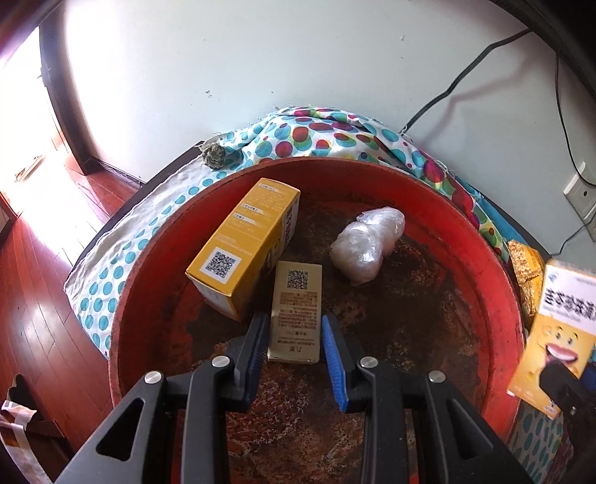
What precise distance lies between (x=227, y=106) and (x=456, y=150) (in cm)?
45.9

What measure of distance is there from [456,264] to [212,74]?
551mm

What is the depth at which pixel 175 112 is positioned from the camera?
0.477 metres

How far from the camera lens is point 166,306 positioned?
0.145 meters

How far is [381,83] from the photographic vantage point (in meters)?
0.250

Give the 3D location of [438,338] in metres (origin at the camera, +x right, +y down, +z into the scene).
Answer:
(0.121, 0.067, 0.154)

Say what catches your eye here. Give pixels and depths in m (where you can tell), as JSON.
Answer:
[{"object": "round red tray", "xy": [130, 285], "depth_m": 0.116}, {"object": "clear plastic wad", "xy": [367, 242]}, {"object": "large yellow box", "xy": [242, 242], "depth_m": 0.124}, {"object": "small gold box", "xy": [296, 309], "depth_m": 0.129}]

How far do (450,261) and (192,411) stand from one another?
0.242 meters

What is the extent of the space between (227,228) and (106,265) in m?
0.355

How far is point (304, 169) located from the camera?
0.643 feet

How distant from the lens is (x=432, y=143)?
0.282m

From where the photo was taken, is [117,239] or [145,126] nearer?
[117,239]

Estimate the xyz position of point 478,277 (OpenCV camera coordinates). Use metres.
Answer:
(0.190, 0.021, 0.178)

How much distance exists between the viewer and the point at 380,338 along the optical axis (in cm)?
15.3

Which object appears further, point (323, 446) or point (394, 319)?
point (394, 319)

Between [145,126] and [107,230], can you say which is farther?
[145,126]

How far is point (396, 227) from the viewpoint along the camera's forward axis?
16.4 centimetres

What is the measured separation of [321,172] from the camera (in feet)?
0.659
